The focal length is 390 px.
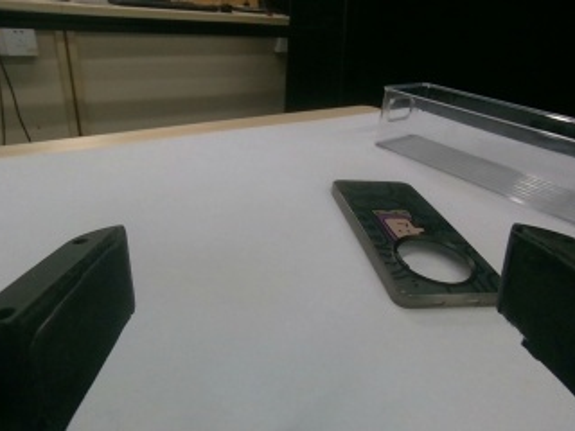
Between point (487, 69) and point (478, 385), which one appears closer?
point (478, 385)

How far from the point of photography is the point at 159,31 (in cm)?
107.5

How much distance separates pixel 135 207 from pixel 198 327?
0.14 m

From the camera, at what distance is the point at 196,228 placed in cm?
29.2

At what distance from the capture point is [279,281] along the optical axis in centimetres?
25.0

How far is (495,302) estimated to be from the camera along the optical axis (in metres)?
0.25

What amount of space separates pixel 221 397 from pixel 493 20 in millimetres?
1166

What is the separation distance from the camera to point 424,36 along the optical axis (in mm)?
1219

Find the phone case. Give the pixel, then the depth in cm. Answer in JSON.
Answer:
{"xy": [415, 243], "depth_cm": 30.1}

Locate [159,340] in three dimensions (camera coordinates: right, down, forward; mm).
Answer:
(-66, 64, 198)

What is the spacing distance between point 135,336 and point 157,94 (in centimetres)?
151.4

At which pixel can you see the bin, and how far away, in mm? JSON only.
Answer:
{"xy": [514, 149], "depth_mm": 381}

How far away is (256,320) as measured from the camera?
0.714ft

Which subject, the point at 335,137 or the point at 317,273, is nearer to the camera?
the point at 317,273

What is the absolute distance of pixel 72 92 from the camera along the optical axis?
4.361 feet

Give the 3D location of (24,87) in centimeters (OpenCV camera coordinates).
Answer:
(-84.8, -41.3, 121.9)

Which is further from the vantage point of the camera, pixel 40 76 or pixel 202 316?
pixel 40 76

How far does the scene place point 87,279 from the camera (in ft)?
0.24

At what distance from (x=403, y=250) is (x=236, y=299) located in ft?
0.44

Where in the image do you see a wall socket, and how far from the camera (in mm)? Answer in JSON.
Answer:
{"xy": [0, 42], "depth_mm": 1117}
